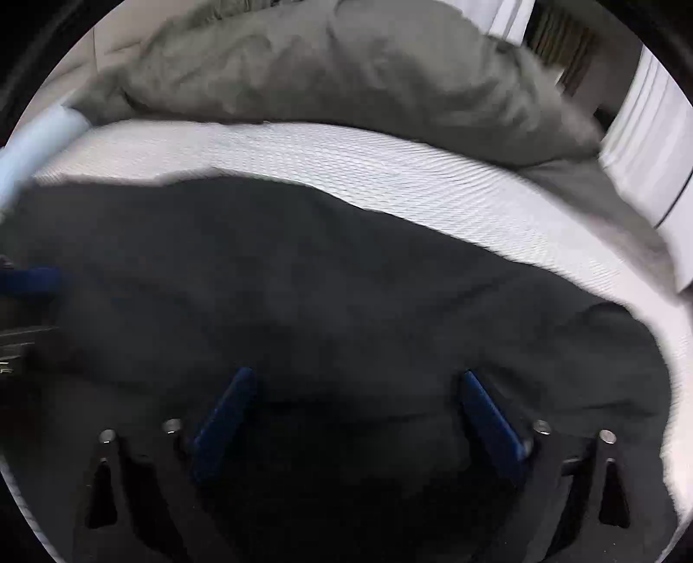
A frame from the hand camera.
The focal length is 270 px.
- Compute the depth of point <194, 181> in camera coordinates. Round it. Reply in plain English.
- Along the camera's viewing axis, point <194, 181> is 7 inches out.
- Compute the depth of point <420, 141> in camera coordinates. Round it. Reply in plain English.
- Along the camera's viewing axis, point <420, 141> is 14 inches out.
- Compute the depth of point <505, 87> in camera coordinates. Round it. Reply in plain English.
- Along the camera's viewing axis, point <505, 87> is 10 inches out.
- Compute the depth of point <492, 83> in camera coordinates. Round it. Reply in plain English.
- Along the camera's viewing axis, point <492, 83> is 10 inches out.
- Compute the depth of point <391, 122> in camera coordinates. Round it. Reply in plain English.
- Along the camera's viewing axis, point <391, 122> is 13 inches out.
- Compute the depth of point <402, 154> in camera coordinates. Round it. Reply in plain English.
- Along the camera's viewing axis, point <402, 154> is 12 inches out.
